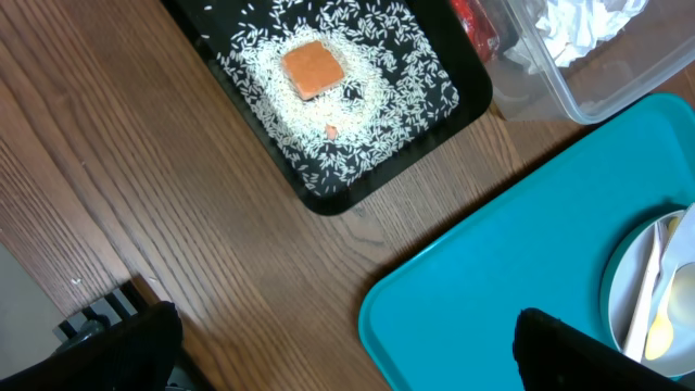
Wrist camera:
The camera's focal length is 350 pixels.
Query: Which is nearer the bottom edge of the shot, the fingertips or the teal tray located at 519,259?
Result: The fingertips are closer to the bottom edge than the teal tray located at 519,259.
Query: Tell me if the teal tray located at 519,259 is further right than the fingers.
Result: Yes
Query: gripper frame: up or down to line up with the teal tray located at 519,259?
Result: For pointing at the teal tray located at 519,259, the required vertical shift in the end effector's frame is down.
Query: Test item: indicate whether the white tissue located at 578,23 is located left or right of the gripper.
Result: right
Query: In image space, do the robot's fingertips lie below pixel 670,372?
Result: No.
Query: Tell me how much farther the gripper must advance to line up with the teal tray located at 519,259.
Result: Still 22.4 cm.
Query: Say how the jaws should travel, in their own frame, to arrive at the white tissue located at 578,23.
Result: The gripper should go 19.4 cm right, 7.4 cm up and 25.9 cm forward.
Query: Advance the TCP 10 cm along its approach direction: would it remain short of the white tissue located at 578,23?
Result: Yes
